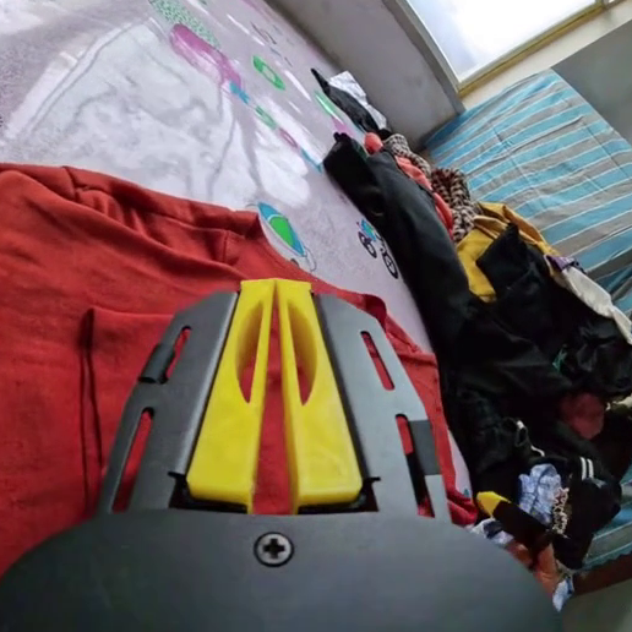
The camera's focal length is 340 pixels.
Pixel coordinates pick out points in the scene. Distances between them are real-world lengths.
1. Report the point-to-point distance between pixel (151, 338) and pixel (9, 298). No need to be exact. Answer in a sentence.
The distance of pixel (151, 338) from pixel (9, 298) is about 89mm.
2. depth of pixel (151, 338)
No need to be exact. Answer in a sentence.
The camera is separated from pixel (151, 338) by 198mm.
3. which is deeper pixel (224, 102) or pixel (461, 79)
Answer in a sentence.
When pixel (224, 102) and pixel (461, 79) are compared by camera distance, the farther is pixel (461, 79).
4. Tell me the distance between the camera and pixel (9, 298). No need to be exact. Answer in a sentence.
Pixel (9, 298) has a depth from the camera of 130mm.
